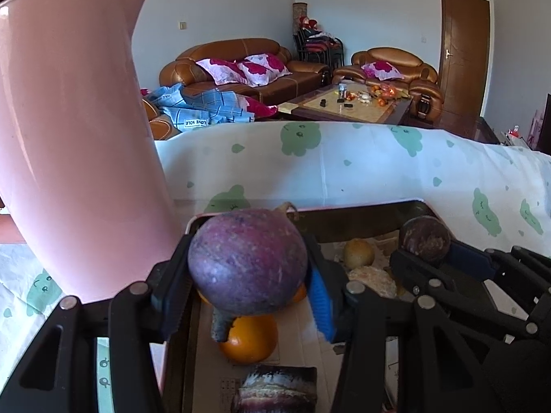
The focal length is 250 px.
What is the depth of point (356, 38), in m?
3.393
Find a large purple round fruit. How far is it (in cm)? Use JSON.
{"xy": [248, 259], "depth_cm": 8.1}
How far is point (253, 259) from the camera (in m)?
0.081
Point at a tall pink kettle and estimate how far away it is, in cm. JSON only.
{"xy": [54, 135], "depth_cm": 9.9}
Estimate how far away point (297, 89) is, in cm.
255.9
